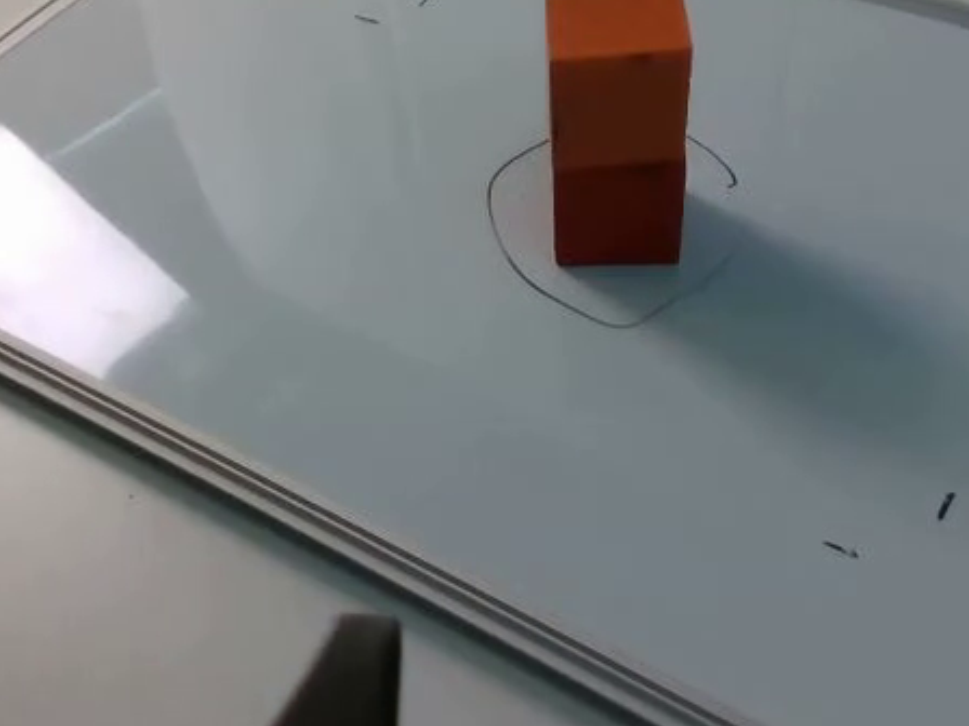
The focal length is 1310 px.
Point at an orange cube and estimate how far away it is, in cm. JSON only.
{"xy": [617, 27], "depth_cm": 45.8}
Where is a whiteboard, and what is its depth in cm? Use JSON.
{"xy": [799, 476], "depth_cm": 45.4}
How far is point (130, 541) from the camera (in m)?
0.463
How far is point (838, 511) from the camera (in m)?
0.444
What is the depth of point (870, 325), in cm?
49.6
